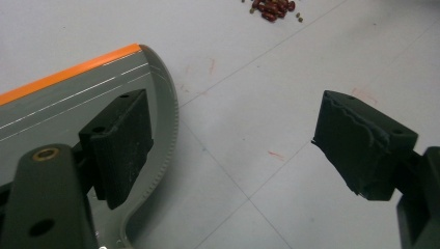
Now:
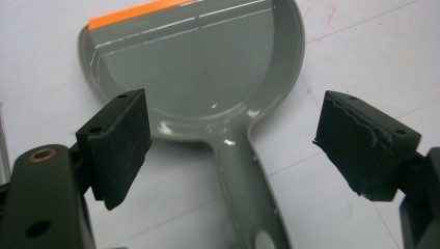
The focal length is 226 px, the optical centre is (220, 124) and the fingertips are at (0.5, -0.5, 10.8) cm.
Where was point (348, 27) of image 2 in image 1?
[229, 75]
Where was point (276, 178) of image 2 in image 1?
out of view
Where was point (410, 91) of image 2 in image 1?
[301, 123]
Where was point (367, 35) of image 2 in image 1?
[249, 79]
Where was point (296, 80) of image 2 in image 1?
[175, 144]
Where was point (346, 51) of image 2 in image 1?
[232, 98]
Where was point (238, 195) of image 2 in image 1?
out of view
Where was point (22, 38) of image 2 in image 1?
out of view
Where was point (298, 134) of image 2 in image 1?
[201, 202]
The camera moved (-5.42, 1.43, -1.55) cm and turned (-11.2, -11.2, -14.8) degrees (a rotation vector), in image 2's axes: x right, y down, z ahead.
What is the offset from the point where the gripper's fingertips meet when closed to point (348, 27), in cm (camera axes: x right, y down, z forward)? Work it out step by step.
In image 1: (229, 75)
Lens distortion: small
Corrected for the turn = (229, 75) rotated by (11.2, 11.2, 14.8) degrees = (296, 34)
Shift in x = 296 − 348 = -52 px
Pixels from centre = 296 − 220 = 76 px
Depth = (focal length × move right − pixels from centre × move ahead) / shift = (226 × (-5.42) − 76 × (-1.55)) / (-52) = (-1224.92 − (-117.8)) / (-52) = -1107.12 / (-52) = 21.3 cm
Right of the camera = (x − centre x) × depth / focal length = (348 − 220) × 21.3 / 226 = 12.1 cm
Down from the camera = (y − centre y) × depth / focal length = (27 − 124) × 21.3 / 226 = -9.1 cm
Offset = (right, down, depth) − fingertips = (12.1, -9.1, 21.3) − (0.5, -0.5, 10.8) = (11.6, -8.6, 10.5) cm
Between the fingers? no
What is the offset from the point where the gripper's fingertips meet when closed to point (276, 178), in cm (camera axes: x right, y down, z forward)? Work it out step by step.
In image 1: out of view, so can't triangulate
Depth by eye ≈ 17.3 cm
Right of the camera = (x − centre x) × depth / focal length = (276 − 220) × 17.3 / 226 = 4.3 cm
Down from the camera = (y − centre y) × depth / focal length = (178 − 124) × 17.3 / 226 = 4.1 cm
Offset = (right, down, depth) − fingertips = (4.3, 4.1, 17.3) − (0.5, -0.5, 10.8) = (3.8, 4.6, 6.5) cm
Between the fingers? no
